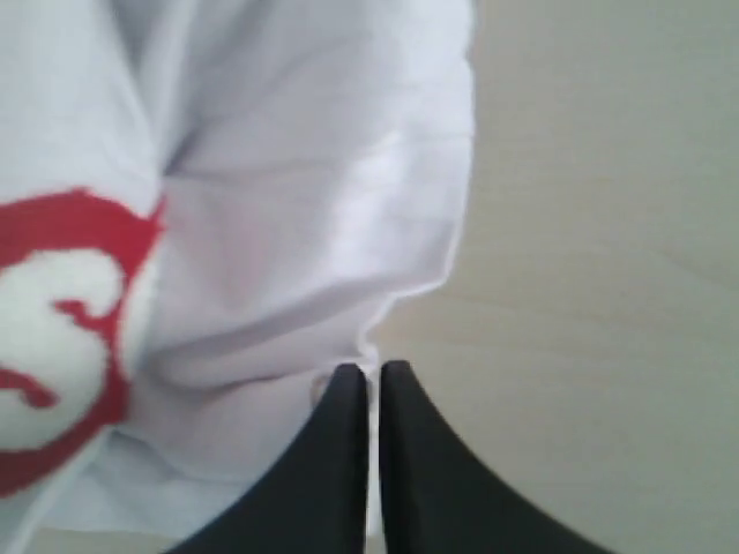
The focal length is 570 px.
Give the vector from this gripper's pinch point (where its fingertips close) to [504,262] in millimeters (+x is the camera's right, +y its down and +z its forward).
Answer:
(30, -32, 12)

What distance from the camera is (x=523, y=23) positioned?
124mm

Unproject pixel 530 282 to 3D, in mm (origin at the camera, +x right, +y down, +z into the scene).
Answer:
(37, 6, 131)

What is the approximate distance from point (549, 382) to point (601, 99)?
64 mm

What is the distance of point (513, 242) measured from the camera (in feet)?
0.428

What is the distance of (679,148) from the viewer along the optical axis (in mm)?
121

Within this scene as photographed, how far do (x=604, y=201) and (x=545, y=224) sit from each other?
13 millimetres

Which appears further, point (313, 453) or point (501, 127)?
point (501, 127)

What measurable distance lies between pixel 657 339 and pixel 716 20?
0.068 m

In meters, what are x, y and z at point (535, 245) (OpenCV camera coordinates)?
(0.038, -0.002, 0.130)

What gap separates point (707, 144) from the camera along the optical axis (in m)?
0.119

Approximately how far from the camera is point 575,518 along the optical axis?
133 mm

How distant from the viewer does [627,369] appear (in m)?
0.129

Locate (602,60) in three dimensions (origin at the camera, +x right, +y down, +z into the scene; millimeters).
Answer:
(50, -41, 122)

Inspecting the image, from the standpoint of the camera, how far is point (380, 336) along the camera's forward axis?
137 mm

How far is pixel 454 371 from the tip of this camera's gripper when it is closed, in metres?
0.026

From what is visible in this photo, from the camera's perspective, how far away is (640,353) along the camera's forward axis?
0.421 ft

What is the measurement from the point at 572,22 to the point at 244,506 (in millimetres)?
112

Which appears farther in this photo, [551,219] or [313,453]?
[551,219]

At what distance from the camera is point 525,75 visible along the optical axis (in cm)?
12.5
